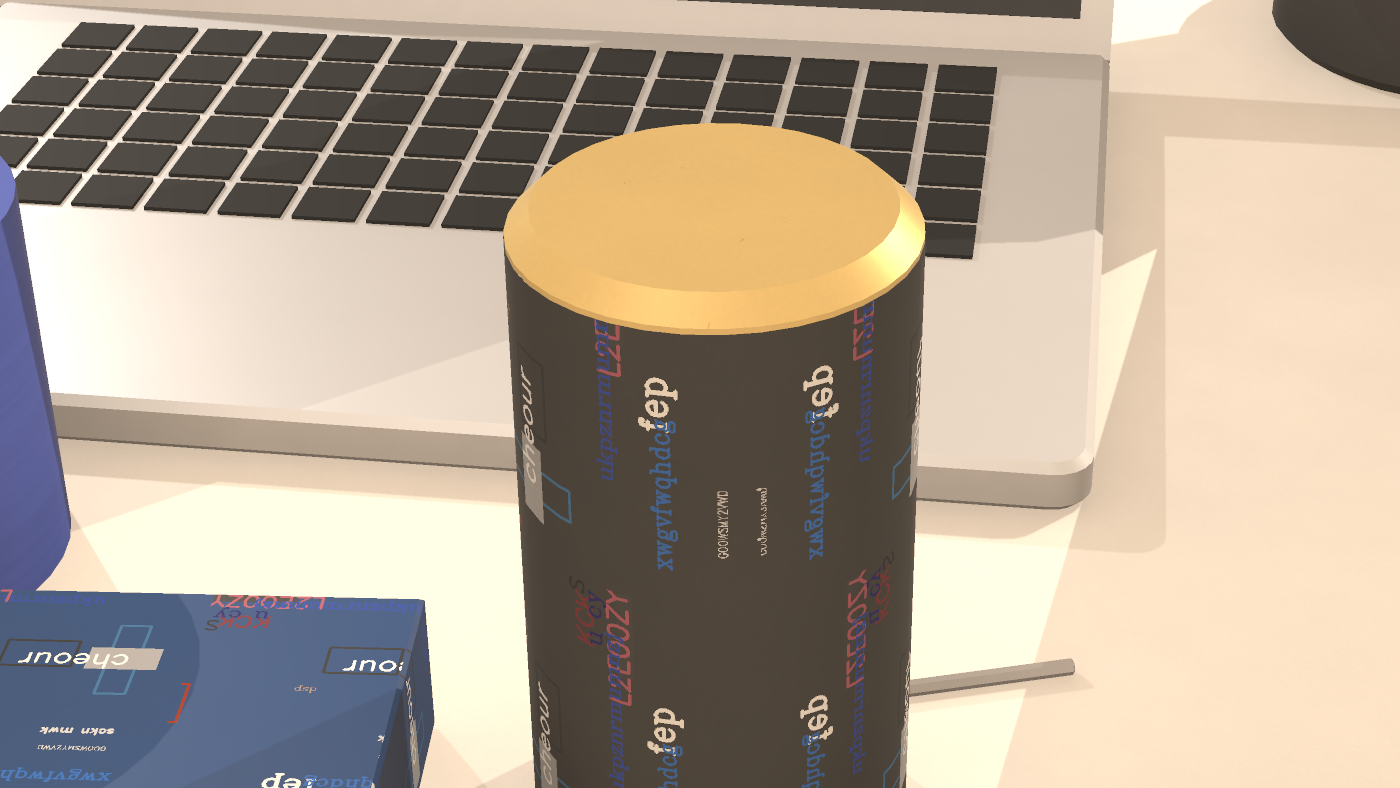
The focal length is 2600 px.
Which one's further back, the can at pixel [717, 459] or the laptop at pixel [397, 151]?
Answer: laptop
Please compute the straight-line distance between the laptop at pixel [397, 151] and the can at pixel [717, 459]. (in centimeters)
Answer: 30.5
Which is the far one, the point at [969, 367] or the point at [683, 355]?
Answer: point at [969, 367]
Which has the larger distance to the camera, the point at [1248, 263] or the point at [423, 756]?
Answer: point at [1248, 263]
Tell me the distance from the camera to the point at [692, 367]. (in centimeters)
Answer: 38.2
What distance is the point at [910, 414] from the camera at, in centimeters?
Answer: 41.1
